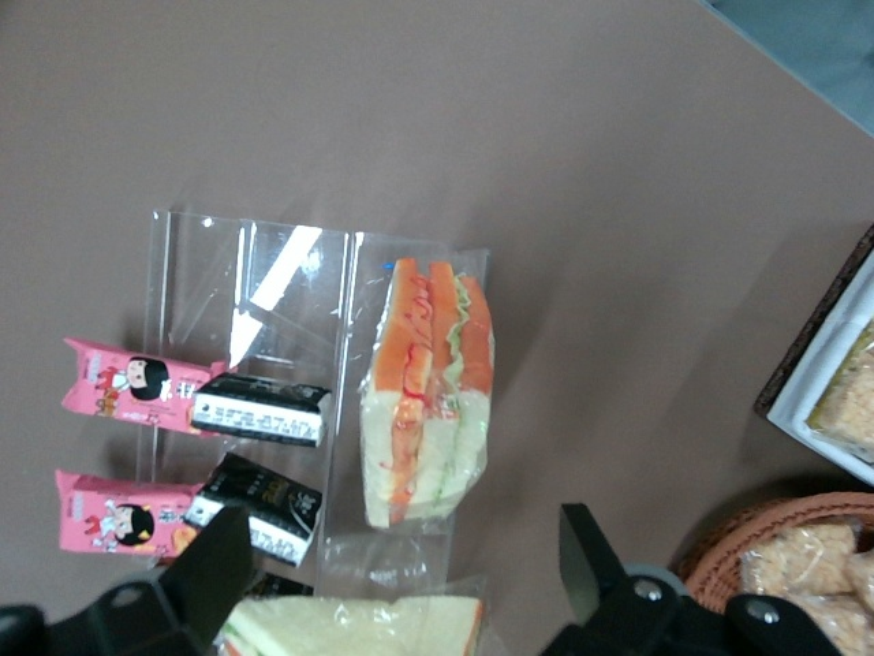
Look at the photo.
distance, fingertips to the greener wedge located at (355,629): 0.174 metres
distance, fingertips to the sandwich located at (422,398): 0.054 metres
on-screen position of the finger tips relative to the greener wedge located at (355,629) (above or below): above
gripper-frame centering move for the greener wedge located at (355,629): 0.038 metres to the left, 0.126 metres down
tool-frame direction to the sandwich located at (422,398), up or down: up
